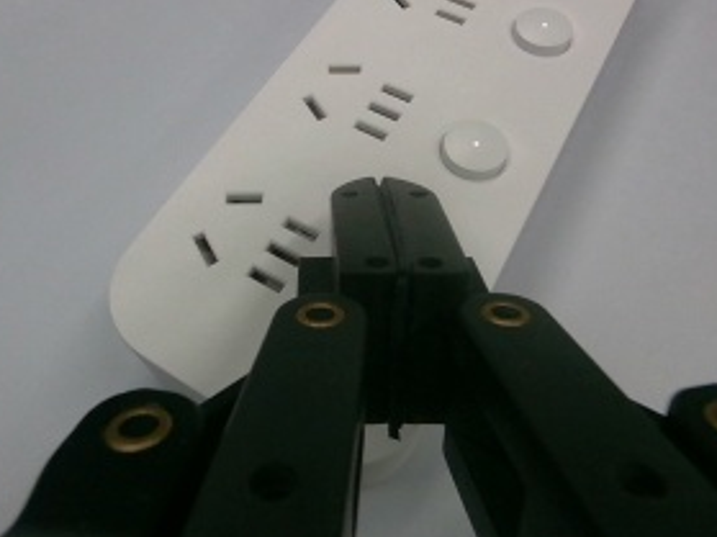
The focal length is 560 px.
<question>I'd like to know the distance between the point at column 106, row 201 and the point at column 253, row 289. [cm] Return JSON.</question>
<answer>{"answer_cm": 7.0}</answer>
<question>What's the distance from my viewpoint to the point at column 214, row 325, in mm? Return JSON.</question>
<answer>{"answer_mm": 108}</answer>
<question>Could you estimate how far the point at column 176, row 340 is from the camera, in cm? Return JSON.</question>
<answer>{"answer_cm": 10.6}</answer>
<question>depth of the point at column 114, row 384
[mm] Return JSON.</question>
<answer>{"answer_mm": 132}</answer>
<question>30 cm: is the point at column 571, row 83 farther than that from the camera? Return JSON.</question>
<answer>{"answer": false}</answer>
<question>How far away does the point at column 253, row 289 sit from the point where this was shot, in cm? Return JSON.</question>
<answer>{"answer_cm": 11.1}</answer>
